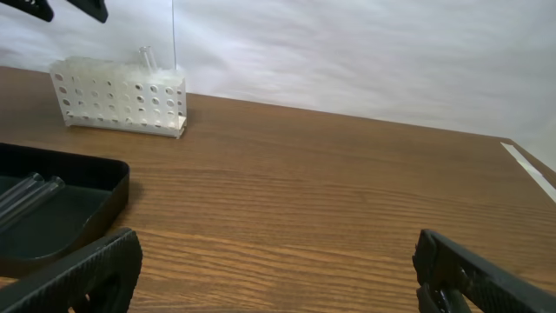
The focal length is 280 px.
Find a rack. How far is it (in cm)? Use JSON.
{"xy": [121, 98], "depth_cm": 42.6}
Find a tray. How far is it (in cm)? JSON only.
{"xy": [53, 213], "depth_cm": 29.7}
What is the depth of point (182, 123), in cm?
46.6
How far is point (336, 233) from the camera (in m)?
0.337
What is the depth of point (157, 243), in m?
0.288
